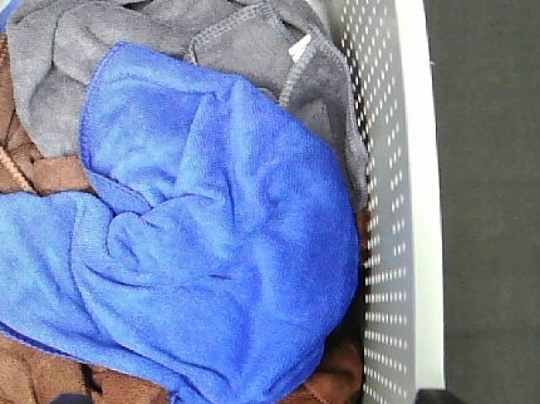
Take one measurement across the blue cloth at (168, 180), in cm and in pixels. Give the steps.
Physical size ≈ 17.0 cm
Endpoints: (89, 362), (216, 71)
Size in pixels = √((216 − 89)² + (362 − 71)²) = 318 px
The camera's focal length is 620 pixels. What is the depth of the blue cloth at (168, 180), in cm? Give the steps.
Depth = focal length × physical size / size in pixels = 620 × 17.0 / 318 = 33.1 cm
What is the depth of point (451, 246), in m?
0.399
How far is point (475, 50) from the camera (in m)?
0.405
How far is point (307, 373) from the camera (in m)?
0.346
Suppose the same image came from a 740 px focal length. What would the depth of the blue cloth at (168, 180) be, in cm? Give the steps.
Depth = focal length × physical size / size in pixels = 740 × 17.0 / 318 = 39.6 cm
